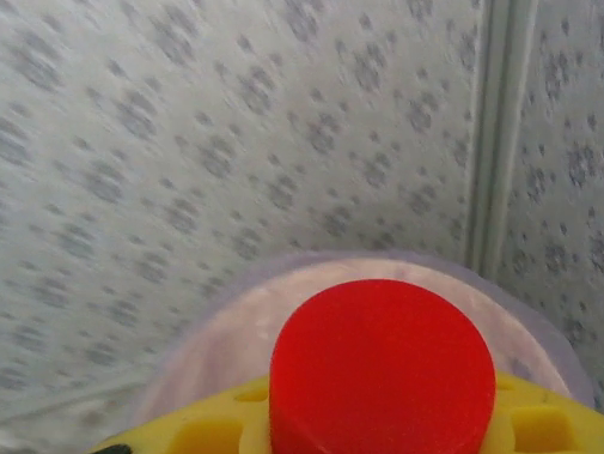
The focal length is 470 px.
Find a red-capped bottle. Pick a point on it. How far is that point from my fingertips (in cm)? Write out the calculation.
Where the fingertips would meet: pixel (370, 393), depth ≈ 9.3 cm
Red-capped bottle: pixel (383, 377), depth ≈ 6.5 cm
Ahead = object depth - fingertip depth = 6.5 - 9.3 = -2.8 cm
Right of the fingertips ≈ 0.1 cm
Down from the fingertips ≈ -1.3 cm
Straight-line distance = √(ahead² + right² + down²) = √((-2.8)² + 0.1² + (-1.3)²) = 3.1 cm
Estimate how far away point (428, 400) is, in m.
0.06
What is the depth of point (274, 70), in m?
0.46
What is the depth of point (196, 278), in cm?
59.3
